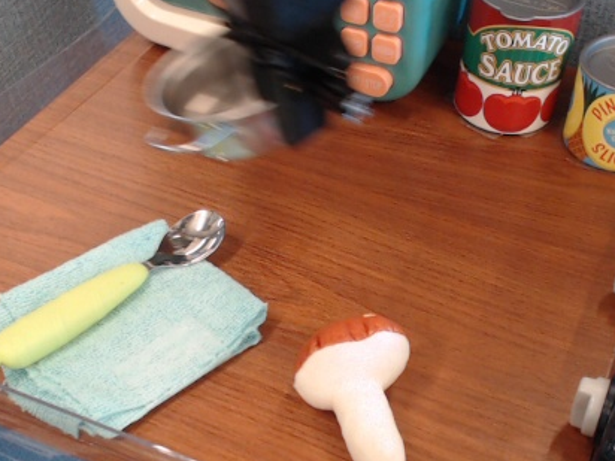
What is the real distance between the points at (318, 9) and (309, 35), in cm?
1.2
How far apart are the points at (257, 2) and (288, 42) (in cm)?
2.3
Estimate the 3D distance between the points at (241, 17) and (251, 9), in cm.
1.9
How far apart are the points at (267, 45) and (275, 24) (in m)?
0.015
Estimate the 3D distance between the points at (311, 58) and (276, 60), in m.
0.038
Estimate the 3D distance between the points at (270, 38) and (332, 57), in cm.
3.2
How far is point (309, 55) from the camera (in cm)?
40.6
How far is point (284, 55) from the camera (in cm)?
43.8
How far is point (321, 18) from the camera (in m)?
0.420
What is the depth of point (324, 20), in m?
0.422
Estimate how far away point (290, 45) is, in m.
0.413
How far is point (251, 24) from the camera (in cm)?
42.2
